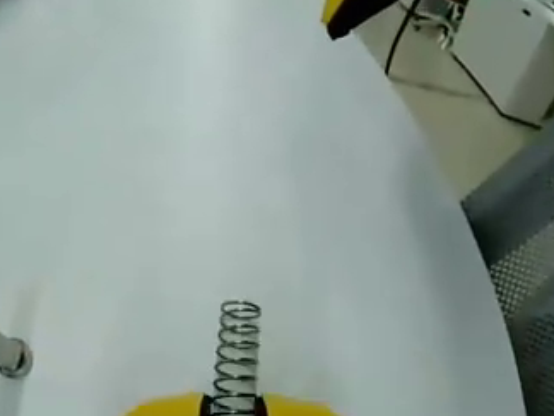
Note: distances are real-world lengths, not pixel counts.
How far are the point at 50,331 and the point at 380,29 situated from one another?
280.2 centimetres

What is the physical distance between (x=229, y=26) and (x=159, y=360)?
29.2cm

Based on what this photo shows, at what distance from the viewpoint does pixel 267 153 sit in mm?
200

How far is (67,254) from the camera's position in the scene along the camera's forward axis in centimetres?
14.0

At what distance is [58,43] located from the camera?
0.856 feet

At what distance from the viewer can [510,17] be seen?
5.460 ft

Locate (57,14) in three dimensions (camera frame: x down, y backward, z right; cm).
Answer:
(-22.3, -30.8, -23.7)

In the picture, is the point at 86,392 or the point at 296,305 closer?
the point at 86,392

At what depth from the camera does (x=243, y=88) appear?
0.783 ft

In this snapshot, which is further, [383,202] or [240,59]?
[240,59]

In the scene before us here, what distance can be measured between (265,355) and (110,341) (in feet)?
0.198

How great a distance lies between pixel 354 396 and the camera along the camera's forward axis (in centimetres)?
12.4

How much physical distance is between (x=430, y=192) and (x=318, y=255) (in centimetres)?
9.0

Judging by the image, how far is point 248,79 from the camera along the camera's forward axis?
9.73 inches

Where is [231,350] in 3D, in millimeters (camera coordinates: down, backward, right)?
(53, -127, -16)

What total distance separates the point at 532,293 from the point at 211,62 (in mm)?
276

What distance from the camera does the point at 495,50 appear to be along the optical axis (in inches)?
73.65

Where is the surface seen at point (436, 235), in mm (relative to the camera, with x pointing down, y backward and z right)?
(14, -183, 87)

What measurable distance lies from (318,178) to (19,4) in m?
0.469

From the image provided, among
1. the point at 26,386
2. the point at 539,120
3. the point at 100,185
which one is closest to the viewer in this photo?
the point at 26,386

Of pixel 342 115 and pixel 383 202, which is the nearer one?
pixel 383 202

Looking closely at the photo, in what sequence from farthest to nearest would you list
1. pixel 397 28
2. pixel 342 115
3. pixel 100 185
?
pixel 397 28
pixel 342 115
pixel 100 185

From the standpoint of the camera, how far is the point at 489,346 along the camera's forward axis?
0.145 metres
